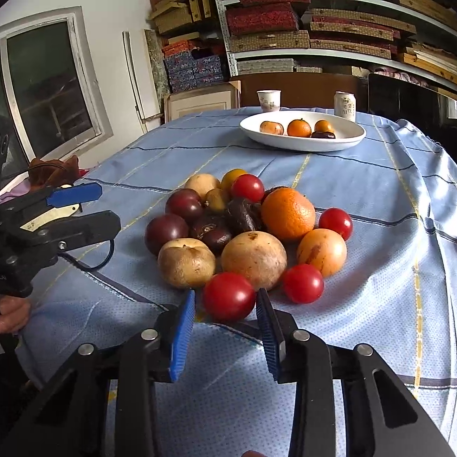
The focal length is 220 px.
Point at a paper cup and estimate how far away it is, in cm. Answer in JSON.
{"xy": [269, 99], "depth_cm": 53.4}
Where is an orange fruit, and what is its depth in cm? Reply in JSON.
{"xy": [288, 214], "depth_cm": 15.8}
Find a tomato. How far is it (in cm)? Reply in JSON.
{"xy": [229, 297], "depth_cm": 11.3}
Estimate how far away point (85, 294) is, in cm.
14.9
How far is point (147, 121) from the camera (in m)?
1.47
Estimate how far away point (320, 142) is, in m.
0.28
